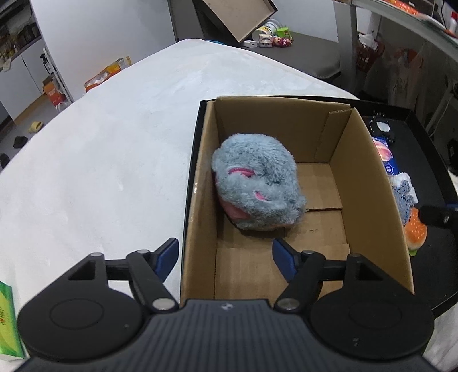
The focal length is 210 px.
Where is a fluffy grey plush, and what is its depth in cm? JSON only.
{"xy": [253, 168], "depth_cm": 17.4}
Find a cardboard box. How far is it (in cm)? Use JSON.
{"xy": [352, 215], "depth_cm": 19.4}
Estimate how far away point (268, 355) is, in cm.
3.9
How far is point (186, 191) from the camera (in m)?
0.258
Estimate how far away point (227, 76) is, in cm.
40.7
